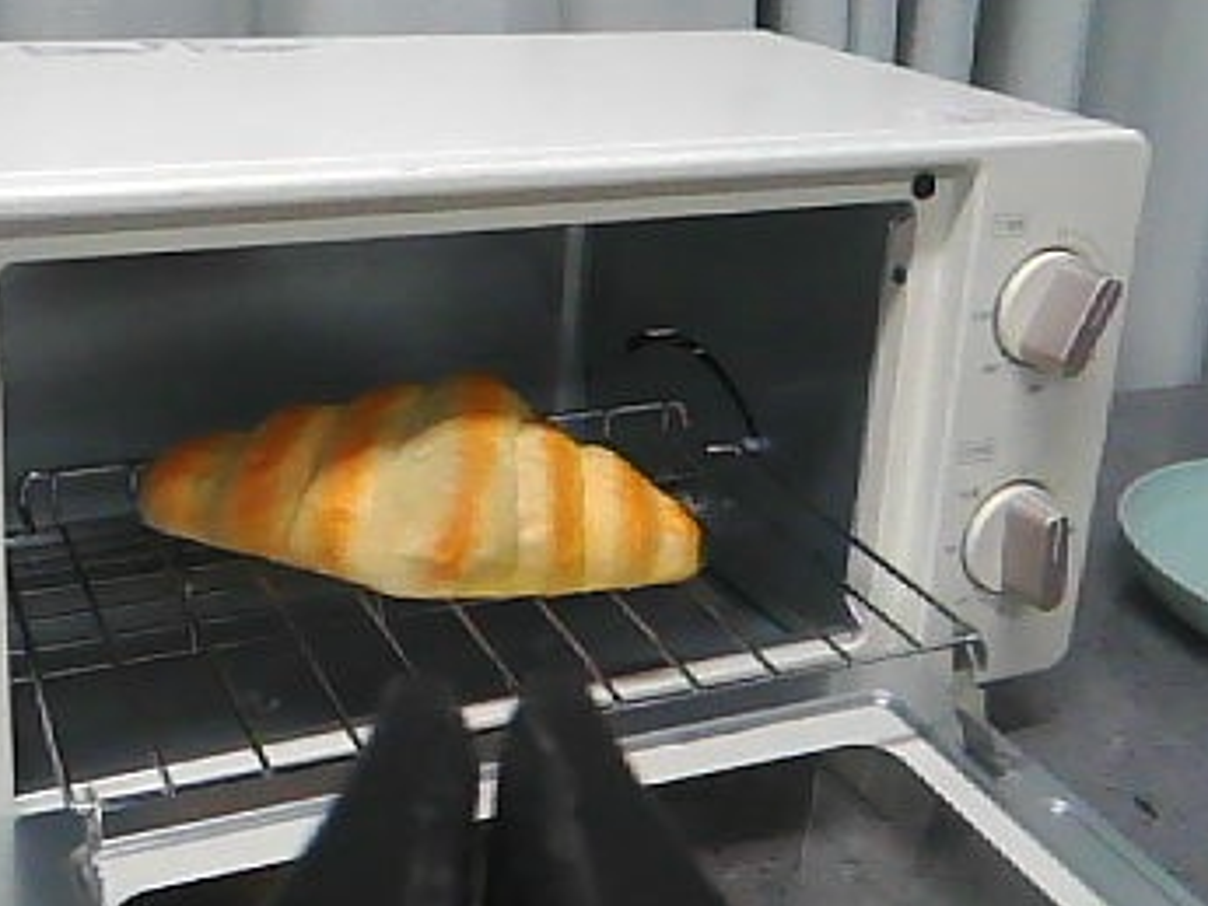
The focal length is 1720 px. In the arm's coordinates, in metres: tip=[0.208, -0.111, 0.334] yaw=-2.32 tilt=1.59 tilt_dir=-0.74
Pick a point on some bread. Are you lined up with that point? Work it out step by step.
Bread: pixel (421, 491)
Spot straight below the gripper: below the picture
Error right in the picture ≈ -0.009 m
Error up in the picture ≈ 0.309 m
Picture right, in the arm's axes = (cos(yaw), sin(yaw)) = (cos(-2.32), sin(-2.32)) = (-0.681, -0.732)
Picture up, in the arm's axes = (-sin(yaw), cos(yaw)) = (0.732, -0.681)
Move = error right × picture right + error up × picture up = -0.009 × (-0.681, -0.732) + 0.309 × (0.732, -0.681) = (0.232, -0.204) m
Goal = tip + move = (0.208, -0.111) + (0.232, -0.204) = (0.440, -0.315) m
Distance to move = √(0.232² + (-0.204)²) = 0.309 m
Lined up (within 0.02 m)? 0.309 ≥ 0.02, so no
